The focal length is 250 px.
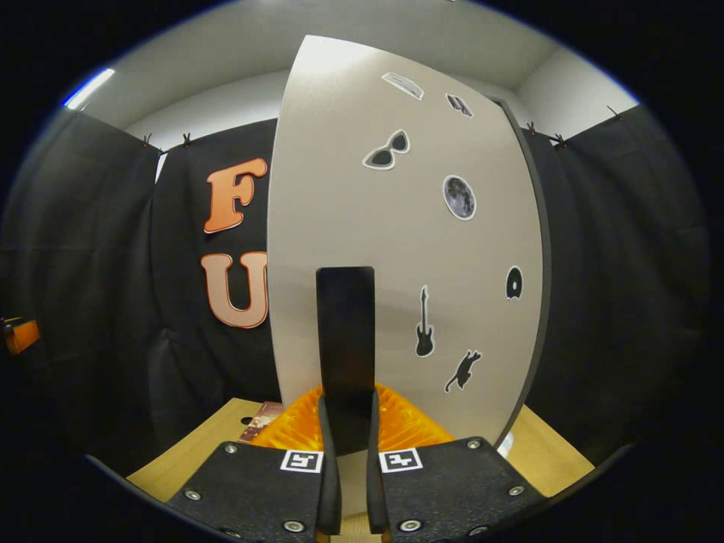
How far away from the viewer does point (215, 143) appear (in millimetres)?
703

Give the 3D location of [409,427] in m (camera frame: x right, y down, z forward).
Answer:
(0.023, 0.082, 0.089)

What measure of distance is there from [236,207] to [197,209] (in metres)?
0.183

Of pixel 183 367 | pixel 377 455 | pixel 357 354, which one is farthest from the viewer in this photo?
pixel 183 367

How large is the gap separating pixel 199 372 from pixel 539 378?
4.305ft

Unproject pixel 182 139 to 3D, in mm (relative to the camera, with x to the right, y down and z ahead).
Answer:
(-809, -703, 718)

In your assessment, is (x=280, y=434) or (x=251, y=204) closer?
(x=280, y=434)

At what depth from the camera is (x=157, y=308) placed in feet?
2.164

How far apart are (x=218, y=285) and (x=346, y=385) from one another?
28.69 inches

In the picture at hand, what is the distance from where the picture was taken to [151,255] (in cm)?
66.5

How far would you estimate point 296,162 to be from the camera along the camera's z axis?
0.443 feet

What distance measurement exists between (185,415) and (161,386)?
0.167m

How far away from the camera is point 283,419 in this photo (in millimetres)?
92

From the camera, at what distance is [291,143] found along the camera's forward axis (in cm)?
13.4

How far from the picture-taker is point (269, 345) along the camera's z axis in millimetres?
681

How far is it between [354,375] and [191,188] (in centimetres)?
96.5

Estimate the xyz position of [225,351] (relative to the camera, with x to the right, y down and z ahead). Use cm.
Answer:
(-47.0, 31.6, 70.1)

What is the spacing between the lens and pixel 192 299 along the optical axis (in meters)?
0.709

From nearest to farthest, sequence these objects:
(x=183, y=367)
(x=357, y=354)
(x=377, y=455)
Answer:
1. (x=377, y=455)
2. (x=357, y=354)
3. (x=183, y=367)

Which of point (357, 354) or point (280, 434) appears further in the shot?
point (357, 354)

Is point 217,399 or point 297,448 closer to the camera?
point 297,448

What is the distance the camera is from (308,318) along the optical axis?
13.7 centimetres

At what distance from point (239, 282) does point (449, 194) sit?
0.689m
